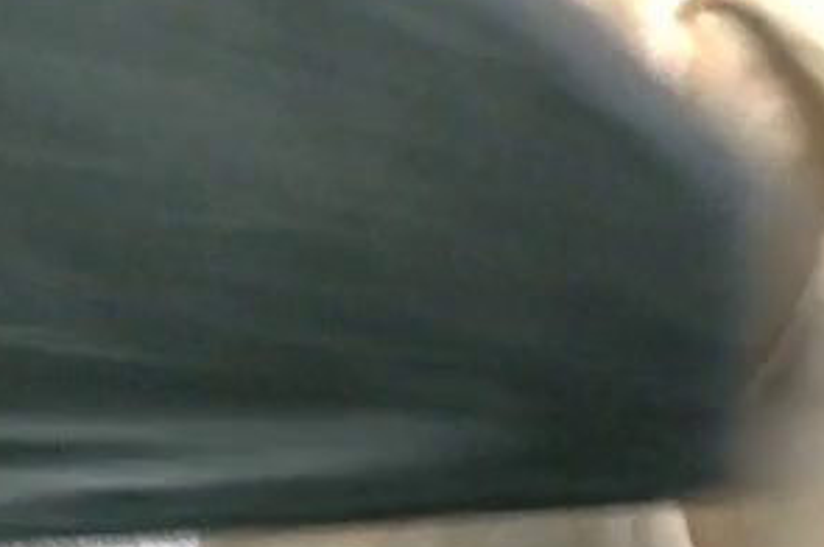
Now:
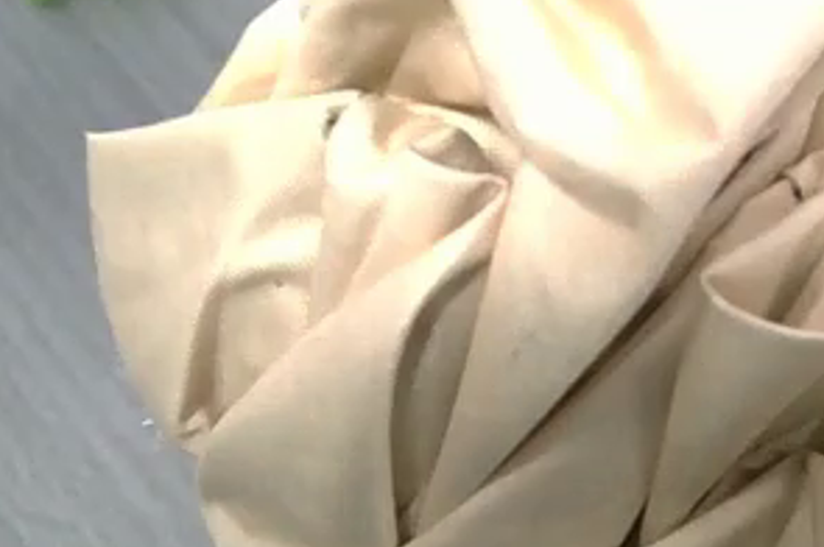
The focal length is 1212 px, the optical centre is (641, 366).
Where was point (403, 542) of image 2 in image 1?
moved
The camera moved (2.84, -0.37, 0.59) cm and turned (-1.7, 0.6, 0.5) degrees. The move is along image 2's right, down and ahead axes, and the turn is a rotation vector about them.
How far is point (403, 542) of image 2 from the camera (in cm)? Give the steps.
In image 1: it moved, so can't triangulate
Depth ≈ 7.5 cm
